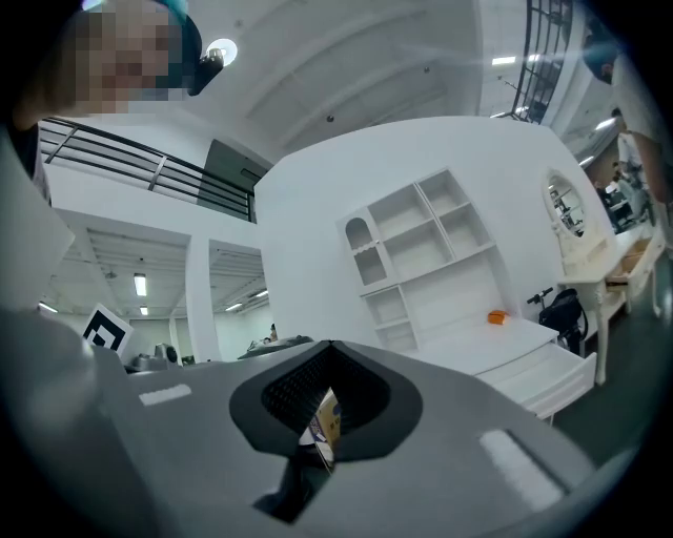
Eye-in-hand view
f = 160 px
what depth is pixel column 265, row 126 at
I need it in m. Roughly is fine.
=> 3.0
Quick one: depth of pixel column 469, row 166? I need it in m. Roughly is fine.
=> 1.0
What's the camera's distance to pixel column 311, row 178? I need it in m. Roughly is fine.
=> 1.8
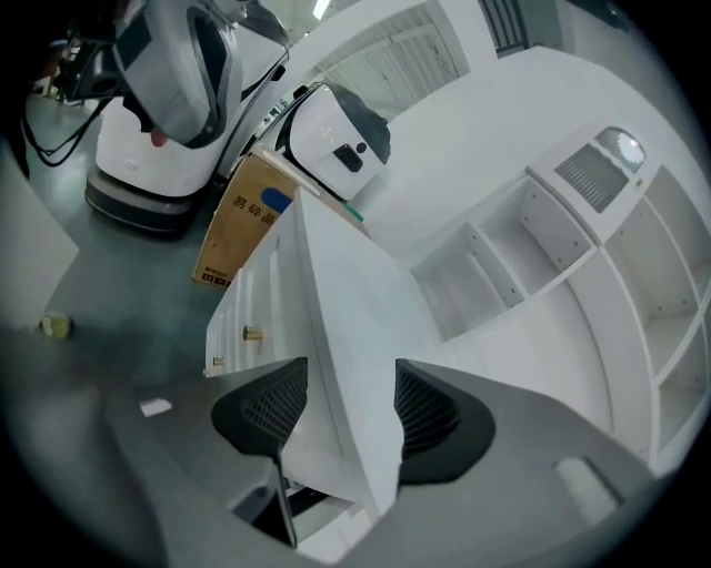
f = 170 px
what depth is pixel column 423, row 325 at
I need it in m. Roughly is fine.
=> 0.4
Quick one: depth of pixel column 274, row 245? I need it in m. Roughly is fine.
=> 0.2
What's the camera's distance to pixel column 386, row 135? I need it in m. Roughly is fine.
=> 0.6
